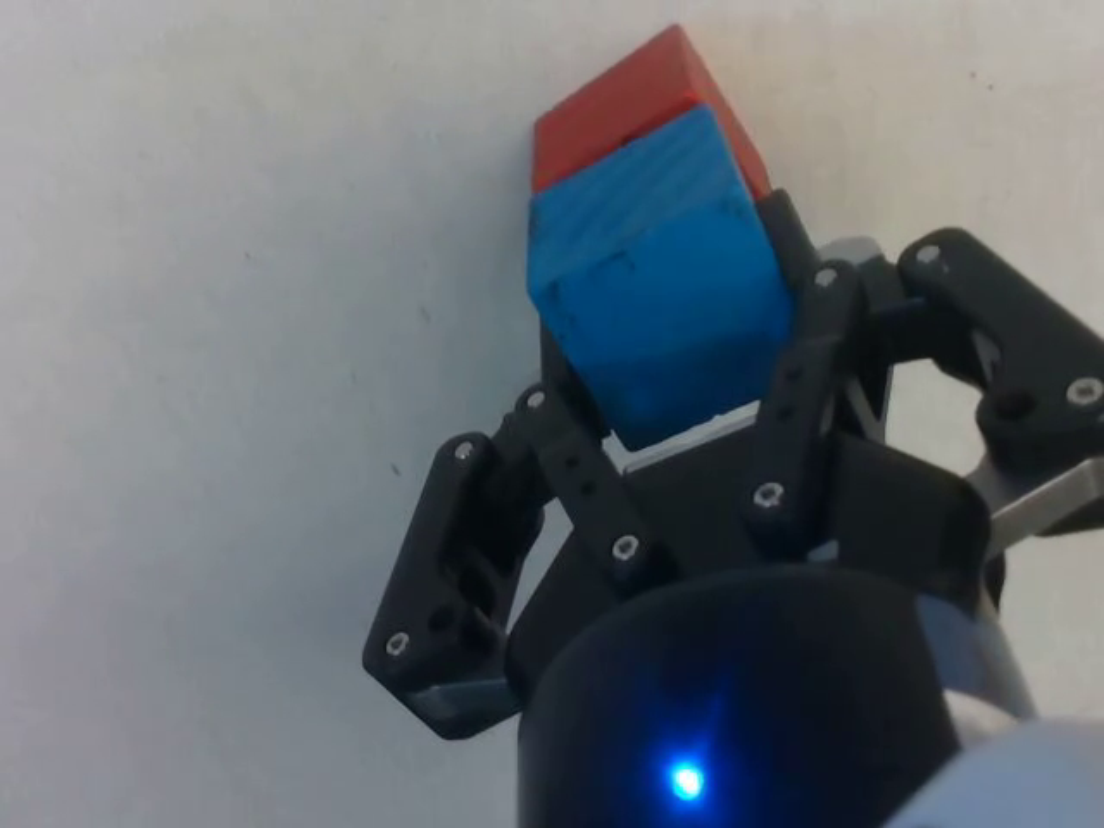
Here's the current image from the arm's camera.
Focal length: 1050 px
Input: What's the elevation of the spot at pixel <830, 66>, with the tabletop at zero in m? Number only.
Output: 0.000
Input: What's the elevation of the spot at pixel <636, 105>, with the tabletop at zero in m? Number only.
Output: 0.035
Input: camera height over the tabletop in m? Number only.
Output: 0.300
